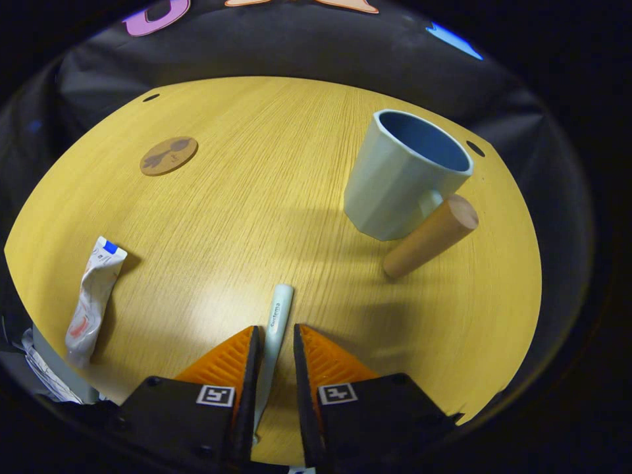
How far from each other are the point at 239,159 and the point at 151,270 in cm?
16.7

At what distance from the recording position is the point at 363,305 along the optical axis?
159 millimetres

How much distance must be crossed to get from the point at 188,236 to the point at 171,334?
101 mm

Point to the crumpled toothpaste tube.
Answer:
(92,299)

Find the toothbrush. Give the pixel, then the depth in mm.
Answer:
[275,329], 132 mm

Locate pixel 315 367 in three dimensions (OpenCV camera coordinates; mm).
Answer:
(3, 75, 89)

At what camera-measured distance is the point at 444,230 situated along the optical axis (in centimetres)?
9.1

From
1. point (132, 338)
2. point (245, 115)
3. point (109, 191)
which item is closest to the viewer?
point (132, 338)

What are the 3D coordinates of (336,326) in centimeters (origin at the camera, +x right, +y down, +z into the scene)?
(1.8, 7.6, 14.8)

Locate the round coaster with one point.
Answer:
(168,155)

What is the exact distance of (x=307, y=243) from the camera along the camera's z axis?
17.8 cm

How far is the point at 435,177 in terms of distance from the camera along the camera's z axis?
4.22 inches

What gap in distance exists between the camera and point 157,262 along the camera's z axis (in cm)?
14.8

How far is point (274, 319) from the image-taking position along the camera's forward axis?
135 mm

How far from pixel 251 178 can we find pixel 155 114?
13.82 inches

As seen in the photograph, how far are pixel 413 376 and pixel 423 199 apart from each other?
164 mm

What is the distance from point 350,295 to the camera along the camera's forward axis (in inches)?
6.35

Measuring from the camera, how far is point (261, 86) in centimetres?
34.5

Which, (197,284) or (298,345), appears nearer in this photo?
(298,345)

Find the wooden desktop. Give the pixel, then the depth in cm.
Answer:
[249, 197], 19.3 cm

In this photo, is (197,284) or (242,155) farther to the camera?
(242,155)

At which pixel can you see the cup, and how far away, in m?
(403, 178), 0.119 m
